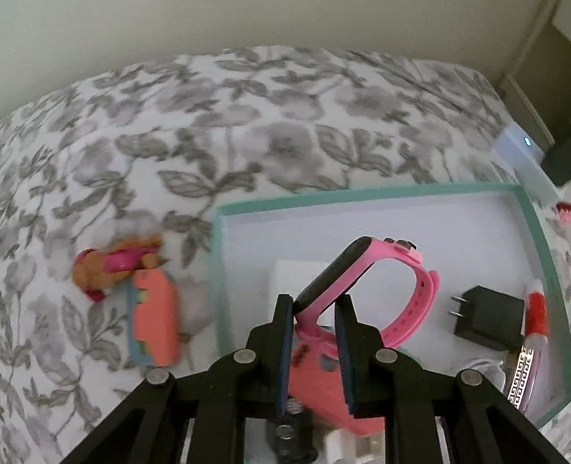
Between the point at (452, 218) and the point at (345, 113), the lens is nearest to the point at (452, 218).
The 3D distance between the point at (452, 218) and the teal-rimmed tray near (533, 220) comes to 3.8 inches.
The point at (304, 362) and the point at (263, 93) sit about 10.8 inches from each other.
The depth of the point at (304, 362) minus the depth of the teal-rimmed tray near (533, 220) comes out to -2.4 inches.
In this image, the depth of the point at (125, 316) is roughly 7.6 inches.
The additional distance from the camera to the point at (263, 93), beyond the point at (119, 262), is 4.4 inches.
